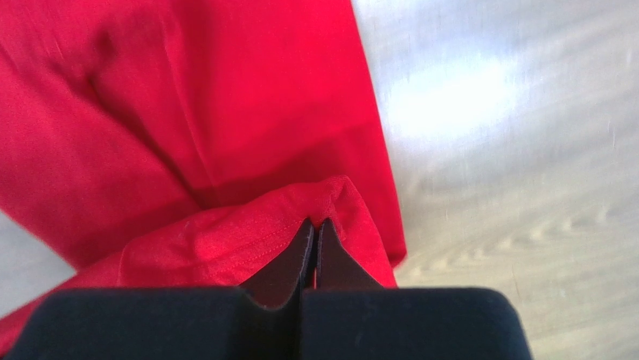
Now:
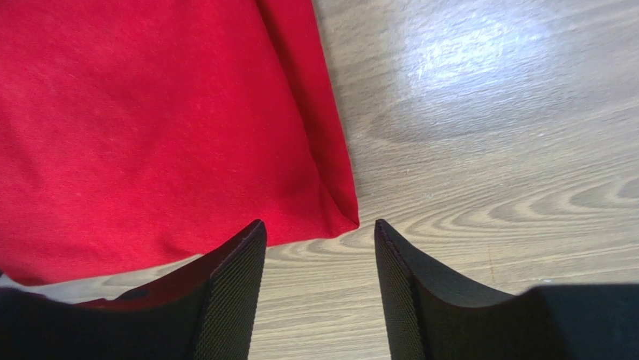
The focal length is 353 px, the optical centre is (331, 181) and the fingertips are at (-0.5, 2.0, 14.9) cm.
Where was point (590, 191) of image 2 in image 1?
[584, 217]
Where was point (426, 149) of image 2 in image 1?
[460, 198]
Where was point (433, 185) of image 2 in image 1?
[467, 224]
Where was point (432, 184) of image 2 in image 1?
[466, 224]
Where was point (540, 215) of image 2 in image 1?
[549, 239]
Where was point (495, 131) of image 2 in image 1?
[509, 178]
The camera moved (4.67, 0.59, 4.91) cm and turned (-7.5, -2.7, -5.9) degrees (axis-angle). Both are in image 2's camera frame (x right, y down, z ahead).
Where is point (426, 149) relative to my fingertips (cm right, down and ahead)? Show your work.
In image 1: (460, 198)
Lens distortion: small
With the camera's turn undone = (460, 198) rotated by (7.5, 2.7, 5.9) degrees = (479, 166)
Parallax in x = 479 - 426 = 53 px
Pixels from centre = 479 - 331 = 148 px
Depth = (focal length · move right - pixels from centre · move ahead) / parallax = (353 · 4.67 - 148 · 4.91) / 53 = (1648.51 - 726.68) / 53 = 921.83 / 53 = 17.4 cm
Right of the camera = (x - centre x) · depth / focal length = (426 - 331) · 17.4 / 353 = 4.7 cm
Down from the camera = (y - centre y) · depth / focal length = (149 - 181) · 17.4 / 353 = -1.6 cm
Offset = (right, down, depth) - fingertips = (4.7, -1.6, 17.4) - (-0.5, 2.0, 14.9) = (5.2, -3.6, 2.5) cm
Between the fingers? no
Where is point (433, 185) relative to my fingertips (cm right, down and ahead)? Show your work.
In image 1: (467, 224)
Lens distortion: small
With the camera's turn undone = (467, 224) rotated by (7.5, 2.7, 5.9) degrees = (482, 193)
Parallax in x = 482 - 433 = 49 px
Pixels from centre = 482 - 331 = 151 px
Depth = (focal length · move right - pixels from centre · move ahead) / parallax = (353 · 4.67 - 151 · 4.91) / 49 = (1648.51 - 741.41) / 49 = 907.1 / 49 = 18.5 cm
Right of the camera = (x - centre x) · depth / focal length = (433 - 331) · 18.5 / 353 = 5.3 cm
Down from the camera = (y - centre y) · depth / focal length = (185 - 181) · 18.5 / 353 = 0.2 cm
Offset = (right, down, depth) - fingertips = (5.3, 0.2, 18.5) - (-0.5, 2.0, 14.9) = (5.8, -1.8, 3.6) cm
Between the fingers? no
